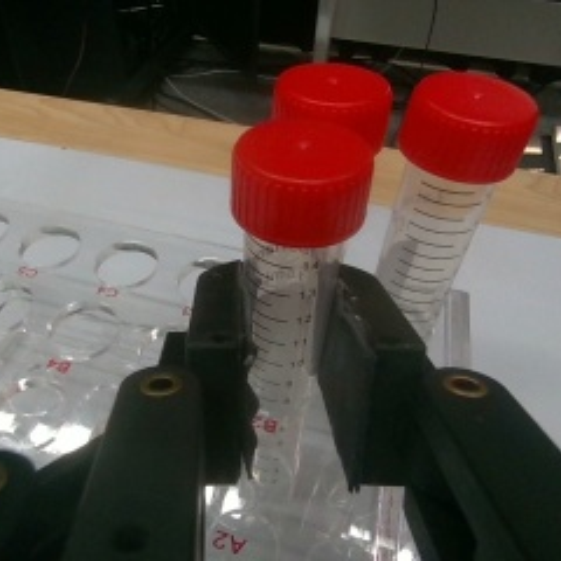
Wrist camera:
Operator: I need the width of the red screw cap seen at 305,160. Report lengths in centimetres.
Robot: For the red screw cap seen at 305,160, the width is 1.6 centimeters.
